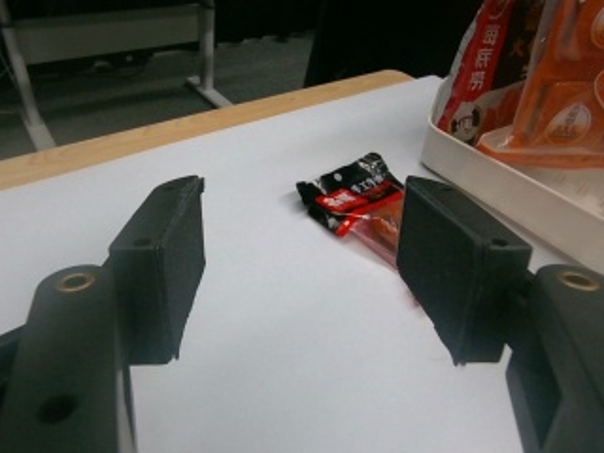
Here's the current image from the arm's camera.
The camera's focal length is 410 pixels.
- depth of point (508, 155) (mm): 392
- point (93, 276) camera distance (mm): 72
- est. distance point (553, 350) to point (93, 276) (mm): 78
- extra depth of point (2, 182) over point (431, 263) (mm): 254
